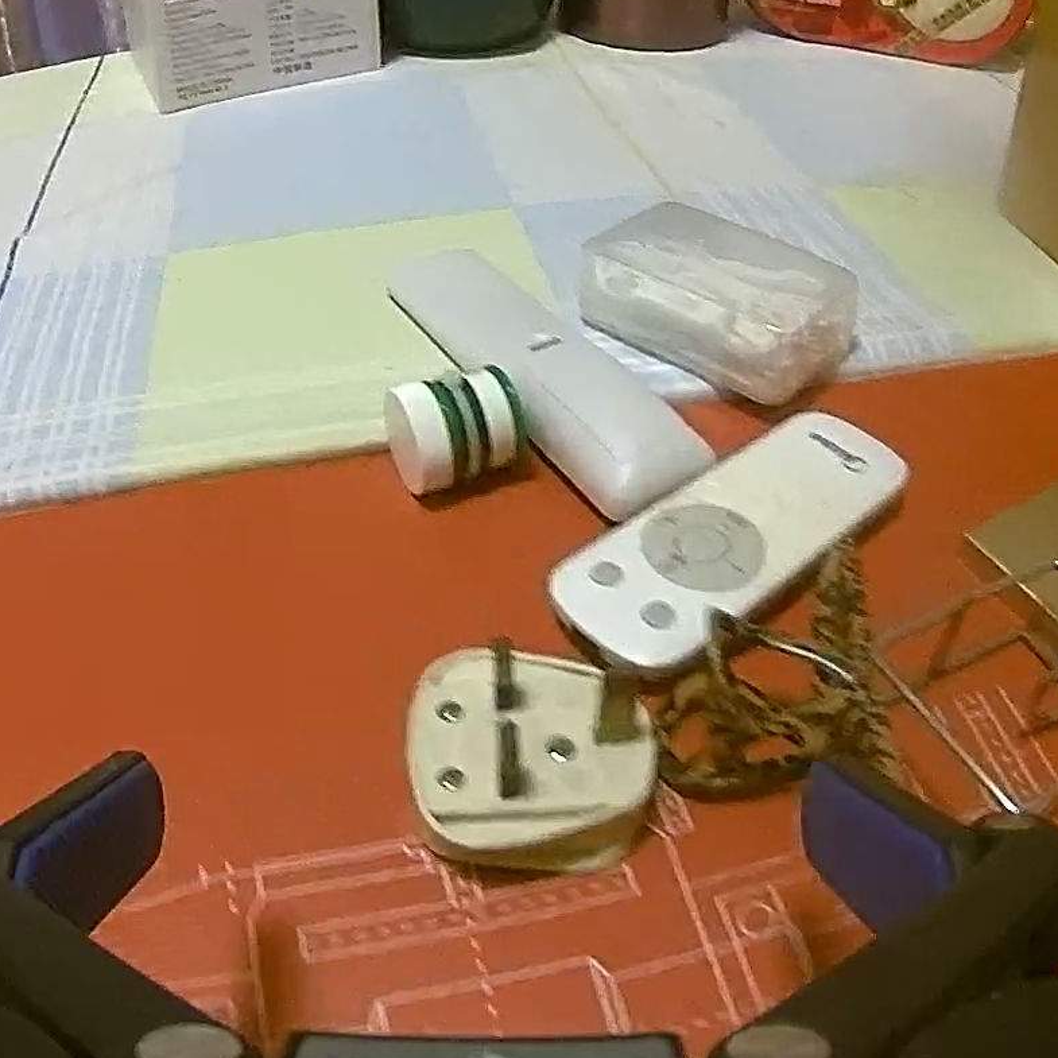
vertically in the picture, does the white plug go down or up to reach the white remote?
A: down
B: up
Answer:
B
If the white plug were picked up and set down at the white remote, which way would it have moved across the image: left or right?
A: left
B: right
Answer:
B
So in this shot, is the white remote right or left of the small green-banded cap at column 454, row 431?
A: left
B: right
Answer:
B
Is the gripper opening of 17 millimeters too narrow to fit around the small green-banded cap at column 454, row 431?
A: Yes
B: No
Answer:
A
